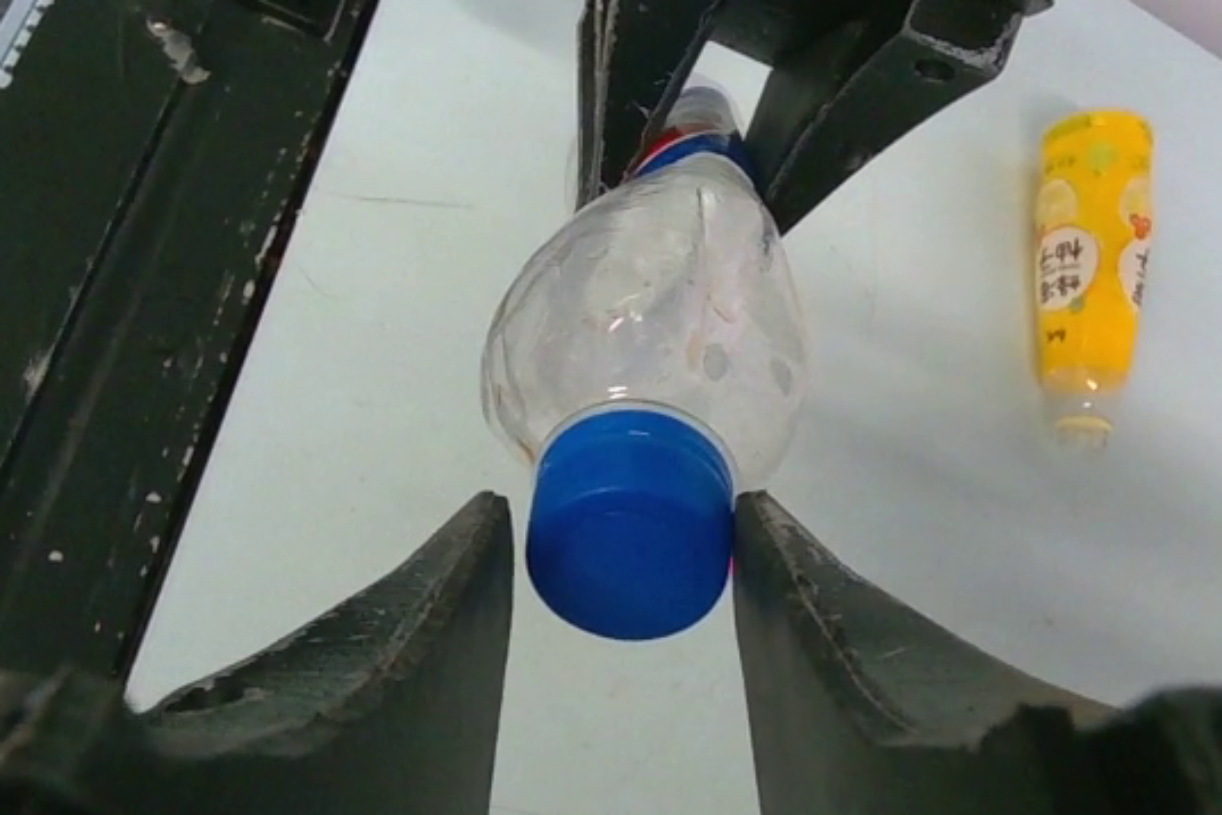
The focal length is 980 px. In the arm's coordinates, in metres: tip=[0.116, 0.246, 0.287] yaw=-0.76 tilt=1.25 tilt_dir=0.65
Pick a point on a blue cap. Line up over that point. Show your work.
Blue cap: pixel (629, 522)
Going straight down, the gripper lands at: (617, 513)
Offset right in the picture ≈ -0.007 m
Offset up in the picture ≈ -0.006 m
Picture right, in the arm's axes = (cos(yaw), sin(yaw)) = (cos(-0.76), sin(-0.76)) = (0.725, -0.689)
Picture up, in the arm's axes = (-sin(yaw), cos(yaw)) = (0.689, 0.725)
Move = offset right × picture right + offset up × picture up = -0.007 × (0.725, -0.689) + (-0.006) × (0.689, 0.725) = (-0.009, 0.000) m
Goal = tip + move = (0.116, 0.246) + (-0.009, 0.000) = (0.107, 0.246) m
Distance to move = √((-0.009)² + 0.000²) = 0.009 m
Lined up before the move (within 0.02 m)? 0.009 < 0.02, so yes
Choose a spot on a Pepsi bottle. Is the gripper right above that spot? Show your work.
Pepsi bottle: pixel (654, 315)
Going straight down, the gripper lands at: (617, 513)
Offset right in the picture ≈ 0.008 m
Offset up in the picture ≈ 0.035 m
Picture right, in the arm's axes = (cos(yaw), sin(yaw)) = (cos(-0.76), sin(-0.76)) = (0.725, -0.689)
Picture up, in the arm's axes = (-sin(yaw), cos(yaw)) = (0.689, 0.725)
Move = offset right × picture right + offset up × picture up = 0.008 × (0.725, -0.689) + 0.035 × (0.689, 0.725) = (0.030, 0.020) m
Goal = tip + move = (0.116, 0.246) + (0.030, 0.020) = (0.146, 0.266) m
Distance to move = √(0.030² + 0.020²) = 0.036 m
Lined up (within 0.02 m)? 0.036 ≥ 0.02, so no
